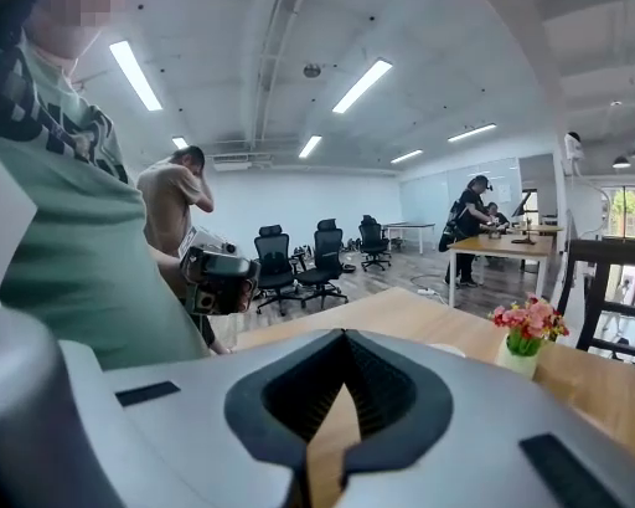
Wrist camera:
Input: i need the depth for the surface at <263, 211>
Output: 5.31 m
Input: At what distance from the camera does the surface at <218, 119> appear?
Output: 3.16 m
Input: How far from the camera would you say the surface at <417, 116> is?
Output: 3.64 m
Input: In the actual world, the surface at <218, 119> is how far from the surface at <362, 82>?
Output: 3.04 m
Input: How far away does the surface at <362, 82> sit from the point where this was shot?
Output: 1.69 m
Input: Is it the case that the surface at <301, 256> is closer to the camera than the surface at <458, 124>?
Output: Yep
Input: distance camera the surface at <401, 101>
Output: 3.08 m
